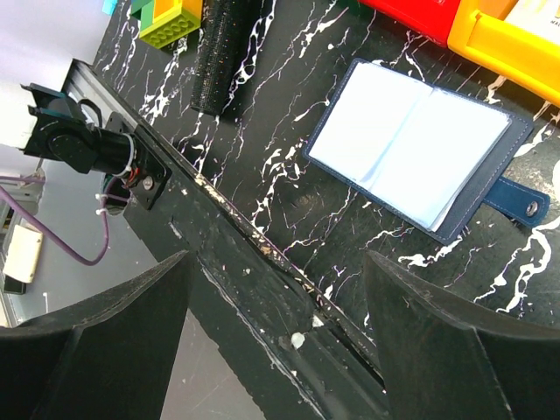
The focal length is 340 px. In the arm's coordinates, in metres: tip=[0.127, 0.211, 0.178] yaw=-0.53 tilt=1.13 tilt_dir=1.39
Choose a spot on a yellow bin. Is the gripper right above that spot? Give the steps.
Yellow bin: at (518, 54)
Spot straight below the gripper: (397, 262)
Error right in the picture ≈ 0.095 m
Error up in the picture ≈ 0.127 m
Picture right, in the arm's axes = (cos(yaw), sin(yaw)) = (cos(-0.53), sin(-0.53)) = (0.863, -0.506)
Picture up, in the arm's axes = (-sin(yaw), cos(yaw)) = (0.506, 0.863)
Move = error right × picture right + error up × picture up = 0.095 × (0.863, -0.506) + 0.127 × (0.506, 0.863) = (0.146, 0.062) m
New position = tip + move = (0.127, 0.211) + (0.146, 0.062) = (0.273, 0.273) m
Distance to move = √(0.146² + 0.062²) = 0.159 m
Lined up (within 0.02 m)? 0.159 ≥ 0.02, so no
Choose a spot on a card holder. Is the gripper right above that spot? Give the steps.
Card holder: at (516, 200)
Spot straight below the gripper: (397, 262)
Error right in the picture ≈ 0.086 m
Error up in the picture ≈ 0.041 m
Picture right, in the arm's axes = (cos(yaw), sin(yaw)) = (cos(-0.53), sin(-0.53)) = (0.863, -0.506)
Picture up, in the arm's axes = (-sin(yaw), cos(yaw)) = (0.506, 0.863)
Move = error right × picture right + error up × picture up = 0.086 × (0.863, -0.506) + 0.041 × (0.506, 0.863) = (0.095, -0.008) m
New position = tip + move = (0.127, 0.211) + (0.095, -0.008) = (0.222, 0.203) m
Distance to move = √(0.095² + (-0.008)²) = 0.095 m
Lined up (within 0.02 m)? 0.095 ≥ 0.02, so no
